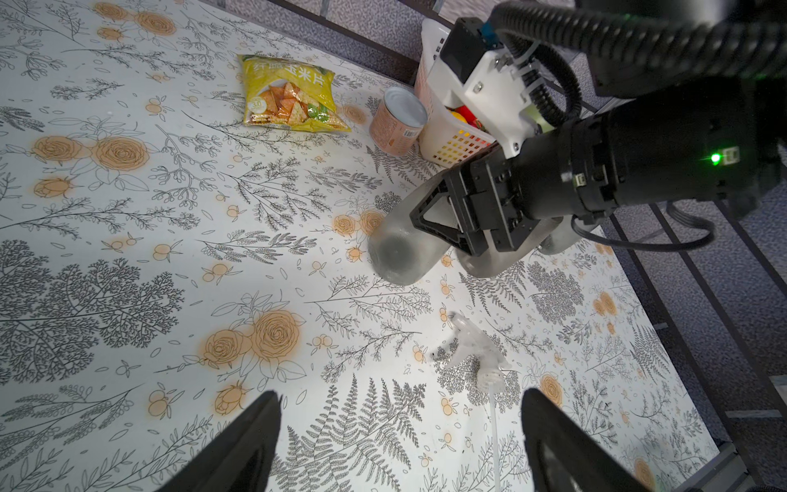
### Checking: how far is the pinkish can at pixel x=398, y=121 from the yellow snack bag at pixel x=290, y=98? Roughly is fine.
6 in

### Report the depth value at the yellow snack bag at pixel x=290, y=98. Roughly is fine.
14 in

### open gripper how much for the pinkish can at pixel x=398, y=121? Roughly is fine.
3 in

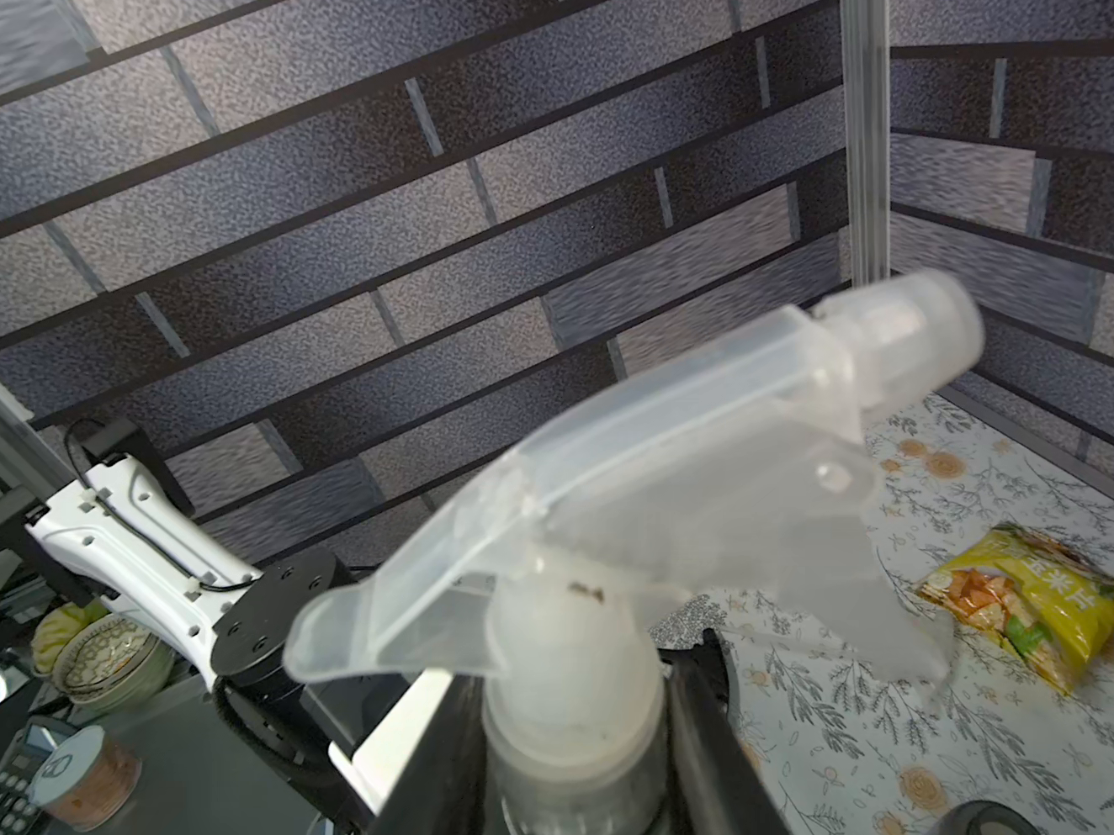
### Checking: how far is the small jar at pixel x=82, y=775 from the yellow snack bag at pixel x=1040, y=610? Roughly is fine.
37 in

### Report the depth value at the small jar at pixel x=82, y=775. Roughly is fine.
23 in

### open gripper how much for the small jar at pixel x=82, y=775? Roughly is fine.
4 in

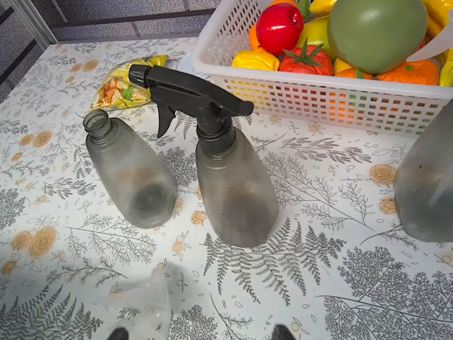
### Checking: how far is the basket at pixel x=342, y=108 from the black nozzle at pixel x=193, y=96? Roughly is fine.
9 in

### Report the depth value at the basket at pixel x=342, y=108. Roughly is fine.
14 in

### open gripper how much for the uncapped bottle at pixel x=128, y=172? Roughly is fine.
3 in

